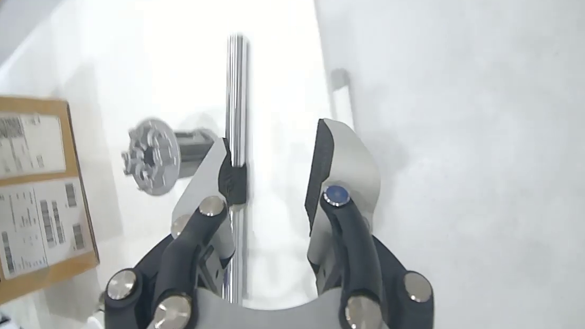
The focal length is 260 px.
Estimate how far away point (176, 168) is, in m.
0.179
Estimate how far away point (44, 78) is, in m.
0.387
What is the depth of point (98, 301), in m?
0.334
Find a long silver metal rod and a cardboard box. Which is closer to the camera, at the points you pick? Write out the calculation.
Long silver metal rod: at (237, 44), depth ≈ 20.8 cm
Cardboard box: at (20, 228), depth ≈ 26.0 cm
Compare the depths: 20.8 < 26.0
Answer: long silver metal rod
